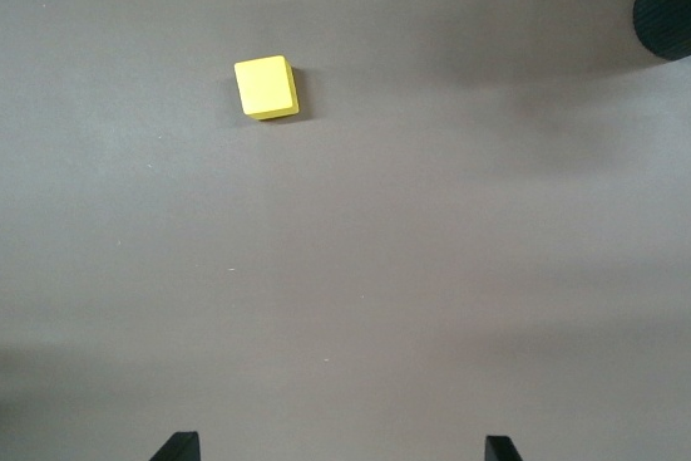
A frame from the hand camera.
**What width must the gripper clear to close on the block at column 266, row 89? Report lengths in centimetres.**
It's about 5.5 cm across.

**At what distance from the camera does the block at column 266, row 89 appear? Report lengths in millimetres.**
It's 471 mm away.

